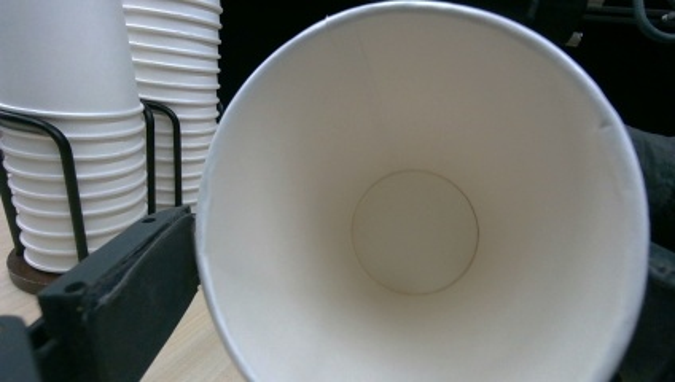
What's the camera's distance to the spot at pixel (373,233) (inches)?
5.2 in.
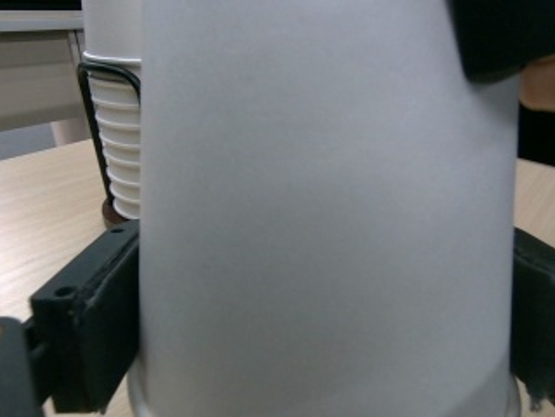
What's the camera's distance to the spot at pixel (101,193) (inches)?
14.0 in.
